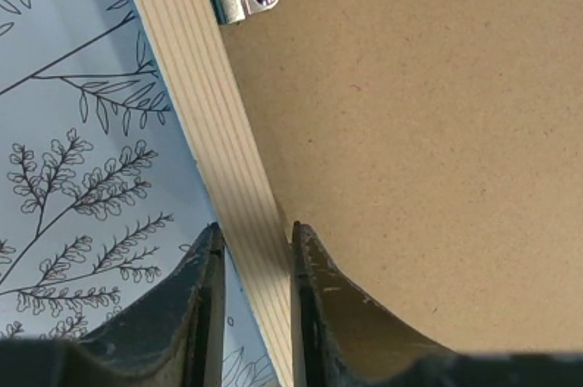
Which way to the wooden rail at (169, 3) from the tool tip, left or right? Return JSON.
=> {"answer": "left"}
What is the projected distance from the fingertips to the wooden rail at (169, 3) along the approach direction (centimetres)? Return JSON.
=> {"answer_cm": 1.8}
